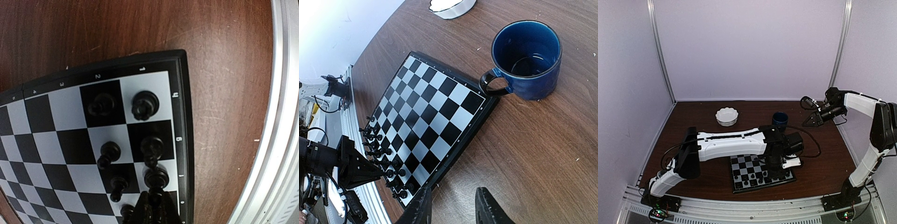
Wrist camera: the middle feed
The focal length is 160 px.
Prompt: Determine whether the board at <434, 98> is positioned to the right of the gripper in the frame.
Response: no

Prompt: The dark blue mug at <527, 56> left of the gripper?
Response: no

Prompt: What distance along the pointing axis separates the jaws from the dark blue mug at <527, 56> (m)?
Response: about 0.181 meters

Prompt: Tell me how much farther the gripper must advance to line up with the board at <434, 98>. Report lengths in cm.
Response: about 22.6 centimeters

